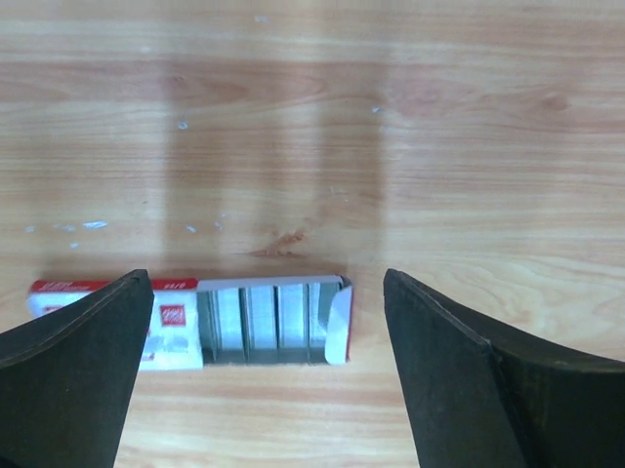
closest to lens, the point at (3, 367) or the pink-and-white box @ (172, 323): the point at (3, 367)
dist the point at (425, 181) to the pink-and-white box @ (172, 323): 11 centimetres
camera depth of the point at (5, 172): 15 centimetres
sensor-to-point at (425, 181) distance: 16 centimetres
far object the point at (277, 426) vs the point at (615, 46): the point at (277, 426)
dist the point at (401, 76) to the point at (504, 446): 12 centimetres
